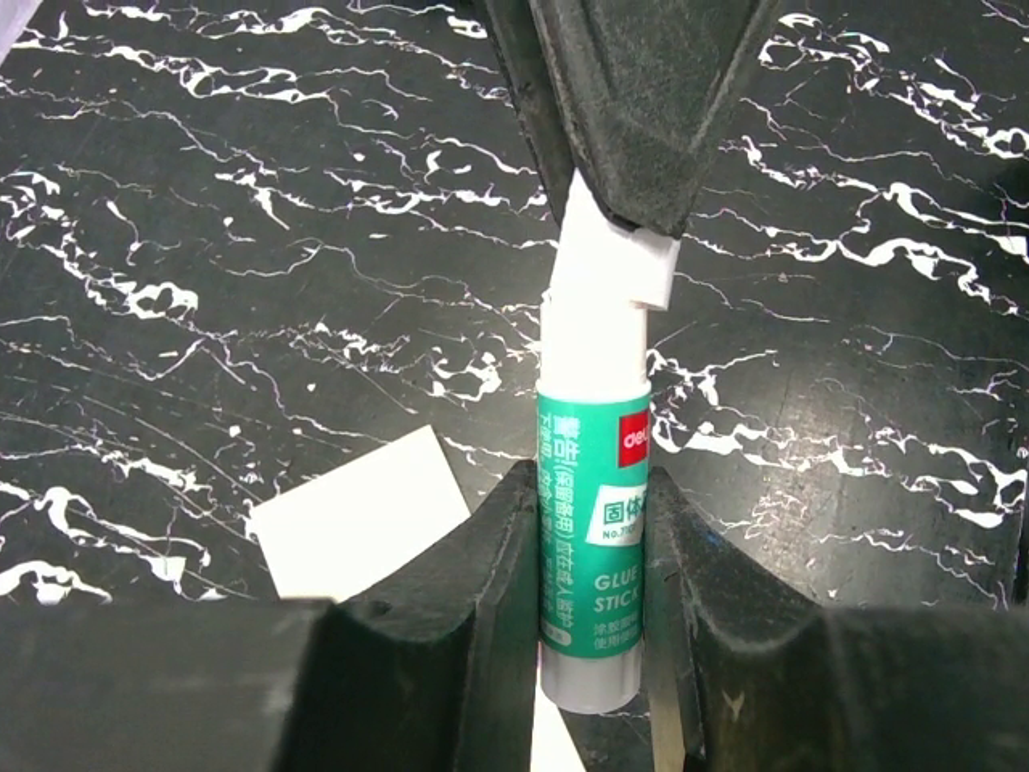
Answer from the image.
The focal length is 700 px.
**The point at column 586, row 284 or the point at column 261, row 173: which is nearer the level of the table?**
point at column 261, row 173

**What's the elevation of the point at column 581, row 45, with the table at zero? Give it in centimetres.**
31

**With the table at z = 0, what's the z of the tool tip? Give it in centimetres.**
24

